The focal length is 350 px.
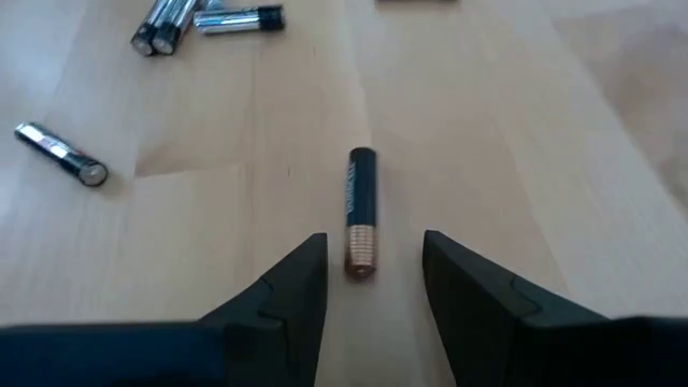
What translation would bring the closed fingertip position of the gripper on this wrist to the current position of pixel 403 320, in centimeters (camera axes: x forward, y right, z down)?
(-1.0, 0.7, 1.8)

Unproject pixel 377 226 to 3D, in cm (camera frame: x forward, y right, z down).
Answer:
(11.4, 1.2, 1.1)

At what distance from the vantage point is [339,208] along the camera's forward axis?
0.119 m

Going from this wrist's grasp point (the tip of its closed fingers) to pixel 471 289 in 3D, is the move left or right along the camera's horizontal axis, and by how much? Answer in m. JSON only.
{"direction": "right", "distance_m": 0.018}

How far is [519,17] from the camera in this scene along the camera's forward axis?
164mm

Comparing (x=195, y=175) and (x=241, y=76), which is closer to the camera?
(x=195, y=175)

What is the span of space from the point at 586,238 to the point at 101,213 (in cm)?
16.3

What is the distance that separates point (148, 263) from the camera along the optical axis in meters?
0.113

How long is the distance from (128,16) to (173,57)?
0.051 meters

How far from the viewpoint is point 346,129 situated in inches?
5.36

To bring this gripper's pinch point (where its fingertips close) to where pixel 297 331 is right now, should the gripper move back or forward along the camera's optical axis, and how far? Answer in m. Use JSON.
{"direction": "back", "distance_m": 0.041}

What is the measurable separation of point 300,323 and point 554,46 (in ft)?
0.522

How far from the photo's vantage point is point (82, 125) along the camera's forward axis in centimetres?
14.7

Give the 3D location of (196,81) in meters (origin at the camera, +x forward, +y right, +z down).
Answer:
(0.156, -0.065, -0.050)

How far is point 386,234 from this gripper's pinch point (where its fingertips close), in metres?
0.007

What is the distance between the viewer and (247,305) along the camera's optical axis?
0.207 ft

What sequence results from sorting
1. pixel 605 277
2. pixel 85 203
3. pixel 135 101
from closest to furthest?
1. pixel 605 277
2. pixel 85 203
3. pixel 135 101

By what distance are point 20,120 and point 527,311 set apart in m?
0.201

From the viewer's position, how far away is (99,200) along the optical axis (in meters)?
0.127

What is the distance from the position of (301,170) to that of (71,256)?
8.2cm

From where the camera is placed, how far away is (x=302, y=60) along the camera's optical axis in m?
0.158

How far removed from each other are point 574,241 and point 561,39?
0.328 ft

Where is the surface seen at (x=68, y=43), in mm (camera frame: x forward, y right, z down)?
(177, -140, -76)

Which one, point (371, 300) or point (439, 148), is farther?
point (439, 148)

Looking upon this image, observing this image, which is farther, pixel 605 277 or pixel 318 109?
pixel 318 109

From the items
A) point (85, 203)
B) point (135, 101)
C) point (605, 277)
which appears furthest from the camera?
point (135, 101)

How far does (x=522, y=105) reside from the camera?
13.6cm
